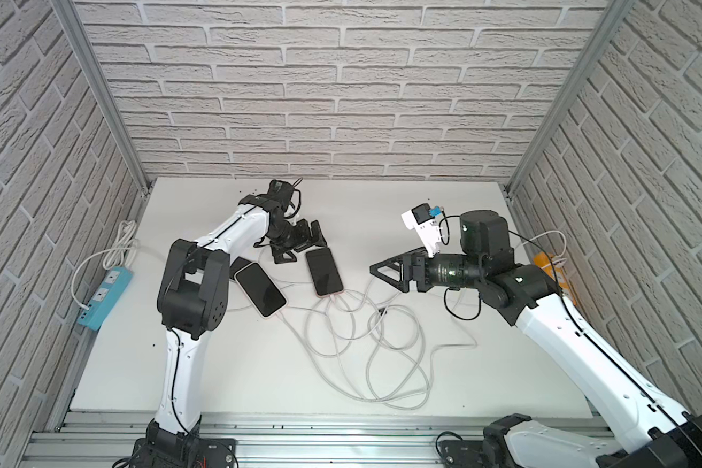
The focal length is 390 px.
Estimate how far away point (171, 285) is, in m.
0.59
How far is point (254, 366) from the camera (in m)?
0.89
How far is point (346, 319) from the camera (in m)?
0.95
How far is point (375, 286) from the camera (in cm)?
99.7
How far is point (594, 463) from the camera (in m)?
0.47
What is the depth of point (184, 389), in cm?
62.2
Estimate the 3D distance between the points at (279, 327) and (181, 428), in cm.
34.2
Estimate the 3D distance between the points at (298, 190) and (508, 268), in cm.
47.1
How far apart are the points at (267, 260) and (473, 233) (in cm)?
59.9
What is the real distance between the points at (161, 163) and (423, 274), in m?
0.91
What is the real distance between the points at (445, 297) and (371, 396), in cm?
31.3
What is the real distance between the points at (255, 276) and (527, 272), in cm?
63.5
